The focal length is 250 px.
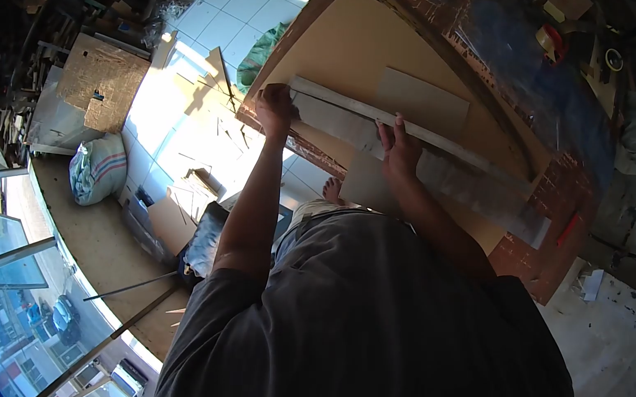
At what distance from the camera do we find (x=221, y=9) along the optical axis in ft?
4.744

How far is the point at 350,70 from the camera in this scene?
547 mm

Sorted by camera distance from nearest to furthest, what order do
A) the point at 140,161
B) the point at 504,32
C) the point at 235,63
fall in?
the point at 504,32 → the point at 235,63 → the point at 140,161

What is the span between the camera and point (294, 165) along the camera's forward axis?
1535mm

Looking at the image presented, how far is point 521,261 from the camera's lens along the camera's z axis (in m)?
0.573

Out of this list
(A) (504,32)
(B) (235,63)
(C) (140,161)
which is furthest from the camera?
(C) (140,161)

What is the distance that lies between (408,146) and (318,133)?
22.0 cm

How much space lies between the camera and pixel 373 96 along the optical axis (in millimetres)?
541

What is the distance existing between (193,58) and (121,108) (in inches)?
31.24

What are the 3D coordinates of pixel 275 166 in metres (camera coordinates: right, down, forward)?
(-0.085, -0.064, 0.504)

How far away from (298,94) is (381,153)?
246mm

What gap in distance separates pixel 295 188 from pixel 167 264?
4.072 feet

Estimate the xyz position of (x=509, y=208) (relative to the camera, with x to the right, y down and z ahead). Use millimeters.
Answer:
(526, 33, 549)

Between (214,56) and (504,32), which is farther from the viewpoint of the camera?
(214,56)

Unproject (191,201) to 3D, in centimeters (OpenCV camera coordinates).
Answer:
(-86.2, 2.7, 157.7)

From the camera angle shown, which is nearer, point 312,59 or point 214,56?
point 312,59

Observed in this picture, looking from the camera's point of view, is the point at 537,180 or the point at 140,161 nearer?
the point at 537,180

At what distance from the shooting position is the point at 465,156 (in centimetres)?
46.2

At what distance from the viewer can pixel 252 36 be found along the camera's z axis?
1.444 m

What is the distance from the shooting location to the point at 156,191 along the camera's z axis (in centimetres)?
168.3

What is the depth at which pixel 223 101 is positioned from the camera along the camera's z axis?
151.0cm

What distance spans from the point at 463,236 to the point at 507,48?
0.560 metres

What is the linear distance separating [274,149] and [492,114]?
0.554m
